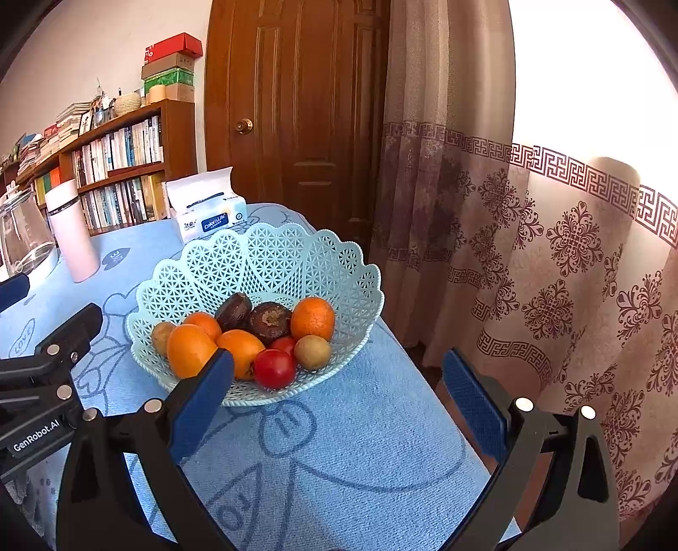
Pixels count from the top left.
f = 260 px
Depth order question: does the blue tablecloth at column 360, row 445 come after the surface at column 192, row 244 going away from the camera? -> no
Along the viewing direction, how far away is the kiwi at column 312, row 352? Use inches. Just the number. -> 6.6
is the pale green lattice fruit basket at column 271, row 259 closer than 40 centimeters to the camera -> yes
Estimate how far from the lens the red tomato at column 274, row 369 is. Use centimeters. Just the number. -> 15.4
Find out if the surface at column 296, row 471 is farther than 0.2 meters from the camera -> no
